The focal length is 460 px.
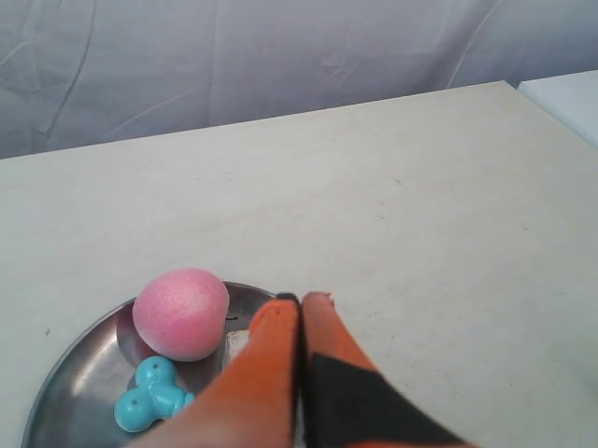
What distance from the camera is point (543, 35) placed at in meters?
1.085

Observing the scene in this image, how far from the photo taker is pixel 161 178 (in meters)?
0.566

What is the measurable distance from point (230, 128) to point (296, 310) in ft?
1.924

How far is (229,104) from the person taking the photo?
0.780 metres

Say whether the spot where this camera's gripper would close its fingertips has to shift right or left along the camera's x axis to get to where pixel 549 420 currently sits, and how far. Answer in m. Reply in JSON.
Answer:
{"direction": "right", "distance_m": 0.235}

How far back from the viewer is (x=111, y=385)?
0.384 m

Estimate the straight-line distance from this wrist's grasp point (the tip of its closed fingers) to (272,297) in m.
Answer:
0.344

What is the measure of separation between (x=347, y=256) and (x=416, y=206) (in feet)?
0.479

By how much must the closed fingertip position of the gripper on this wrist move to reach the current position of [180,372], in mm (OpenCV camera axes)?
(-100, 111, 271)

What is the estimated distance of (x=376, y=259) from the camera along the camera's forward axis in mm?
537

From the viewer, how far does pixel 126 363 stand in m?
0.397

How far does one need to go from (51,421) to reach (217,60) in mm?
531

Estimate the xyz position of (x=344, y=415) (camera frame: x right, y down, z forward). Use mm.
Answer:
(7, 31, 67)

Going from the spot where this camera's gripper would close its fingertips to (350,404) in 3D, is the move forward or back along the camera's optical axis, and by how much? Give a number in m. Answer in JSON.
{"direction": "back", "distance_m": 0.050}

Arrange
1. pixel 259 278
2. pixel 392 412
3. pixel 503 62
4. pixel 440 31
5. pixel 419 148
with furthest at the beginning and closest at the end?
1. pixel 503 62
2. pixel 440 31
3. pixel 419 148
4. pixel 259 278
5. pixel 392 412

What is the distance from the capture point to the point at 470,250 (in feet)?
1.897

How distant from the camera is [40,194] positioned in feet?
1.691

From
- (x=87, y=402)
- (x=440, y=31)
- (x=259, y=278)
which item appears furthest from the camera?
(x=440, y=31)

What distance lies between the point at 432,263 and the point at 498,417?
17.7 centimetres

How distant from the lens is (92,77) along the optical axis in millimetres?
646

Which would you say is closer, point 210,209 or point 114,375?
point 114,375

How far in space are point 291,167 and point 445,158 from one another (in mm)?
256

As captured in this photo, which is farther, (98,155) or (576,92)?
(576,92)

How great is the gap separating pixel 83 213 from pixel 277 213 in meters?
0.217

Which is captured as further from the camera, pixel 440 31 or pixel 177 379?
pixel 440 31

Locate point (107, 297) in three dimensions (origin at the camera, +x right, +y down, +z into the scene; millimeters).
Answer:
(-180, 89, 440)

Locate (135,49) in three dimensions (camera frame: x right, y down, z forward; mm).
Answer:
(-224, -215, 643)
